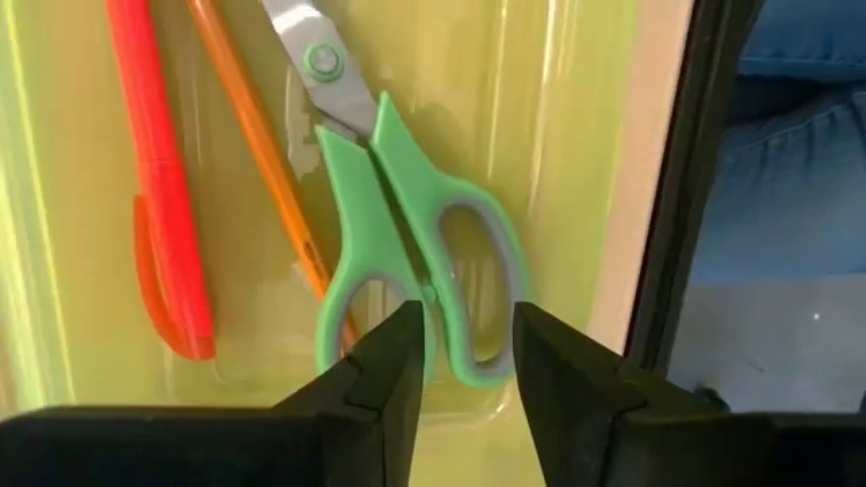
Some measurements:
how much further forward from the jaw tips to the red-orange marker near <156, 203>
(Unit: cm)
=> roughly 2.8cm
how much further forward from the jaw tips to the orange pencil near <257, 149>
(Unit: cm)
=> roughly 3.8cm
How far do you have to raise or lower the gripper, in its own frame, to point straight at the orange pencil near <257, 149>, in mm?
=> up 38mm
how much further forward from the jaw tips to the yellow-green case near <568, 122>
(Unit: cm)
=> roughly 6.3cm
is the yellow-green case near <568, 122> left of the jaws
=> no
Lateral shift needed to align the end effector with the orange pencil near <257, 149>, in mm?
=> left 64mm
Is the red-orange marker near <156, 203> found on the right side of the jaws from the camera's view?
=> no
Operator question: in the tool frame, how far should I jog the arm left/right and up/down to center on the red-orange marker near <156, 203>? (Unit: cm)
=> left 9.3cm, up 2.4cm
